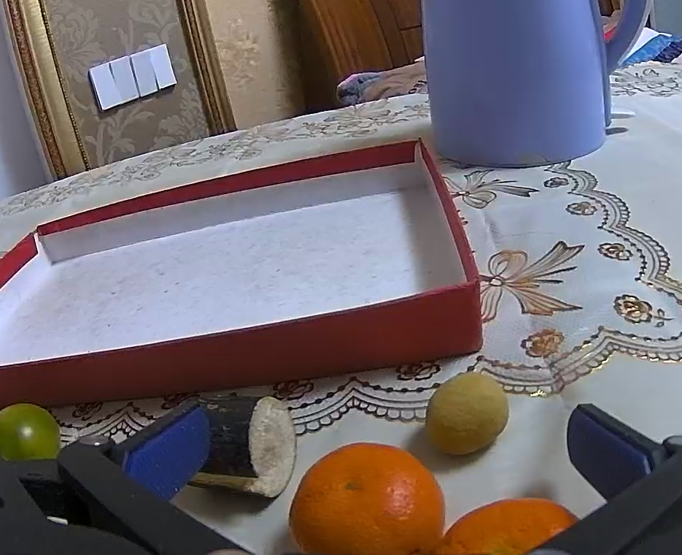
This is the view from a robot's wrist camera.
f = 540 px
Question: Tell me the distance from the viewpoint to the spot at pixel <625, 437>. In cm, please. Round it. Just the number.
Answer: 10

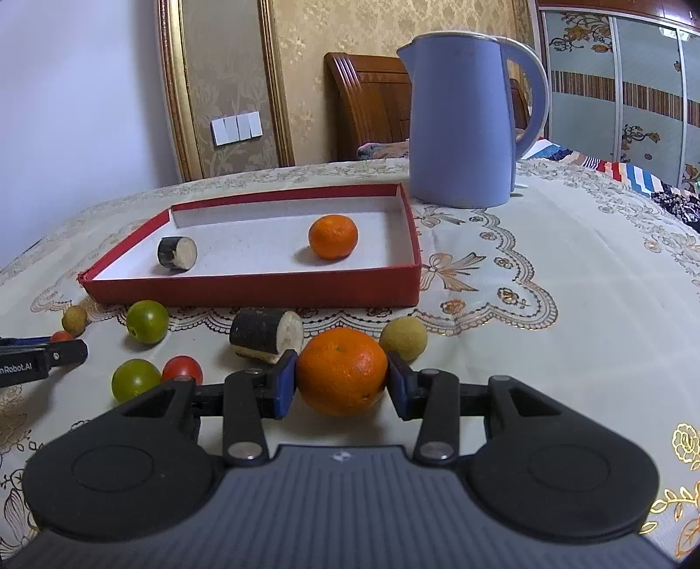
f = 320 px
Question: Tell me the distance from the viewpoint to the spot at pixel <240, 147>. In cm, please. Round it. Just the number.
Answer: 104

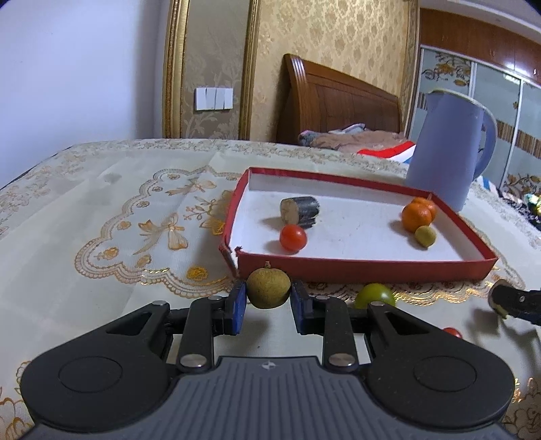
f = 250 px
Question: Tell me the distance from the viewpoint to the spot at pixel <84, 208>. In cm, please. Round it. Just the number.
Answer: 29

